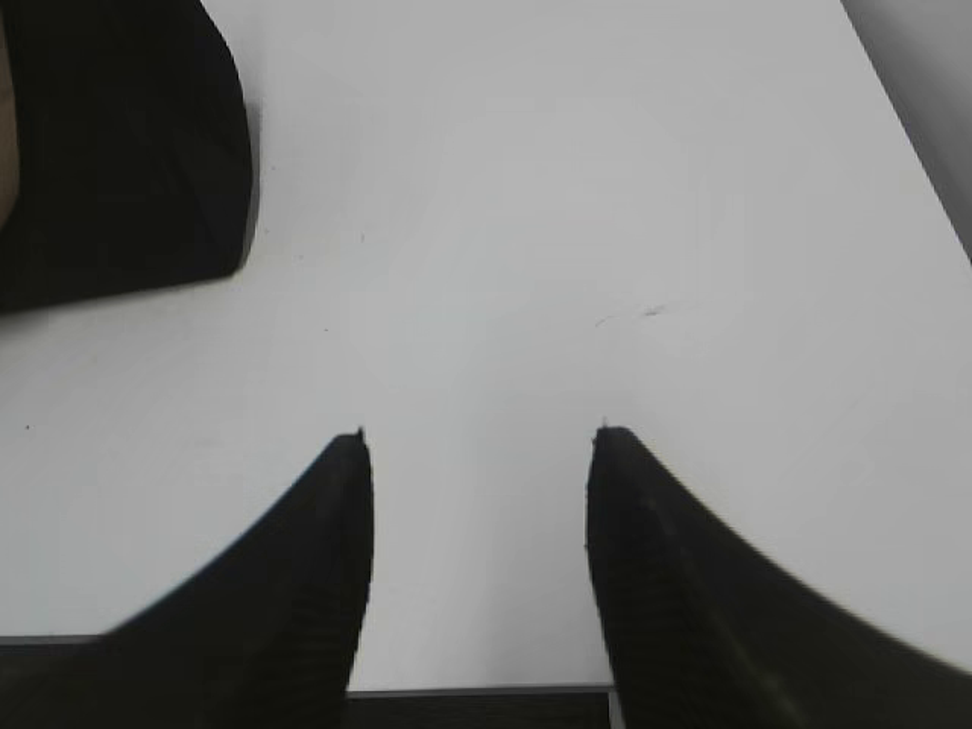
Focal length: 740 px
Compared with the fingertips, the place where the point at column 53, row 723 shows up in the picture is lower.
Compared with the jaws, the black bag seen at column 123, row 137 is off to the left.
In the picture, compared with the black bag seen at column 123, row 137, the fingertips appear lower.
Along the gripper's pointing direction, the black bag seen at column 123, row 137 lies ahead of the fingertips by 255 mm.
